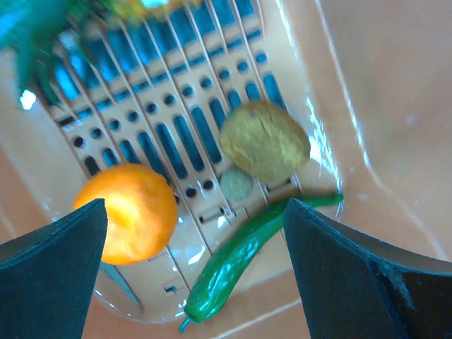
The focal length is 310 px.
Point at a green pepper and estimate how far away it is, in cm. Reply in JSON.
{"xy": [229, 260], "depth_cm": 24.7}
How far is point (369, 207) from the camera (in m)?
0.245
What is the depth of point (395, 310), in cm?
6.6
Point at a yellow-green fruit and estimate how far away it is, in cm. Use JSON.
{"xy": [263, 138], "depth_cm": 21.1}
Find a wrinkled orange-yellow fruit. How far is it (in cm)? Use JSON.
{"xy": [134, 190], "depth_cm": 20.4}
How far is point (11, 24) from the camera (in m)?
0.174
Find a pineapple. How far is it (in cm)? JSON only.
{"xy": [20, 25], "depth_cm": 17.4}
